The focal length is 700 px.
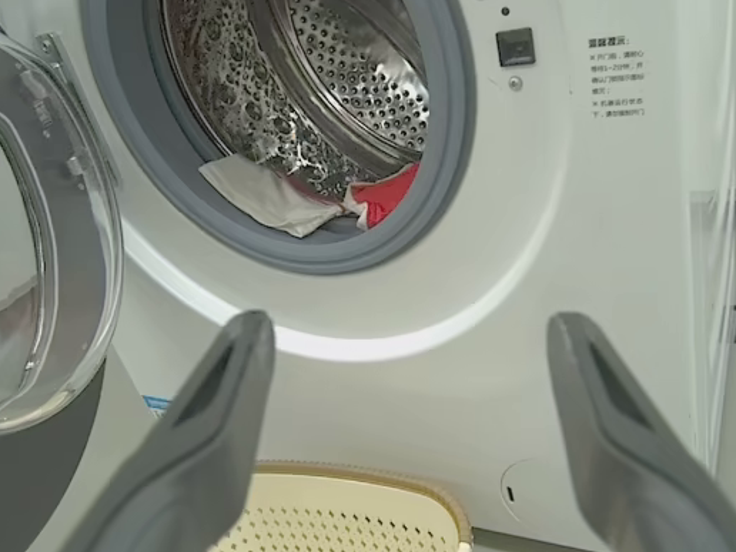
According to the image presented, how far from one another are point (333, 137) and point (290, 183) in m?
0.06

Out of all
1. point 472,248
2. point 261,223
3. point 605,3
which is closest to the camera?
point 605,3

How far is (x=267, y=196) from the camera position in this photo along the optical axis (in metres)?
0.61

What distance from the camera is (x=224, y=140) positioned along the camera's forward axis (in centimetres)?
62.0

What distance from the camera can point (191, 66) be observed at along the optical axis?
60.0 centimetres

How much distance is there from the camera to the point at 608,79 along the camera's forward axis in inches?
14.79

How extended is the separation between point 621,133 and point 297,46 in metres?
0.36

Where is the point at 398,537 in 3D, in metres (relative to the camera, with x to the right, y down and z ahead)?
(0.025, 0.216, 0.564)

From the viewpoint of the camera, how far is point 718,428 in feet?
2.12

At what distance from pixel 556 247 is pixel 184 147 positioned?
1.081 feet

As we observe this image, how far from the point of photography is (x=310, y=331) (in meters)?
0.59

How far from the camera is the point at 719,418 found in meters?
0.68

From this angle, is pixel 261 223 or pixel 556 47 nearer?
pixel 556 47

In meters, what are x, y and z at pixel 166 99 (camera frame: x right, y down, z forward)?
(-0.167, -0.146, 0.590)

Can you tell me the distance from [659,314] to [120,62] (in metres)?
0.43

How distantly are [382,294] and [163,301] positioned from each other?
0.22 m

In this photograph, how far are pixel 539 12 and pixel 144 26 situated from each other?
321 millimetres

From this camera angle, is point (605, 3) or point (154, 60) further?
point (154, 60)

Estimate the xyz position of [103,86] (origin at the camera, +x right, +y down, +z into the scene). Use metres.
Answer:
(-0.205, -0.146, 0.552)

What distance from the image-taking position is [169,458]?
0.257ft

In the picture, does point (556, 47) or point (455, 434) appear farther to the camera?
point (455, 434)

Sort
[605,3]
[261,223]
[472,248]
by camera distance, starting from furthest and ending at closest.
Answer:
1. [261,223]
2. [472,248]
3. [605,3]

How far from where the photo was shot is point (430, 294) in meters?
0.52
